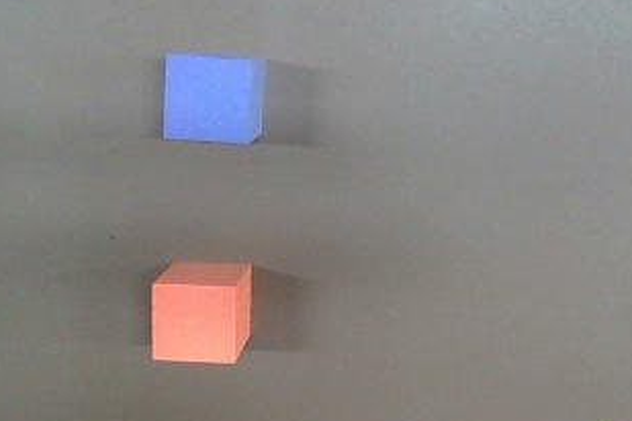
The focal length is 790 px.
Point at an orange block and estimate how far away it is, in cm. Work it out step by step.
Location: (201, 299)
Endpoints: (201, 264), (201, 360)
Span in the image = 360 - 264 = 96 px
True span: about 7.3 cm
Distance = focal length * true span / span in the image = 790 * 7.3 / 96 = 60.1 cm
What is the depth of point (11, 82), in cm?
61.0
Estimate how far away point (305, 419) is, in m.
0.663
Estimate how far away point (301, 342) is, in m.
0.651
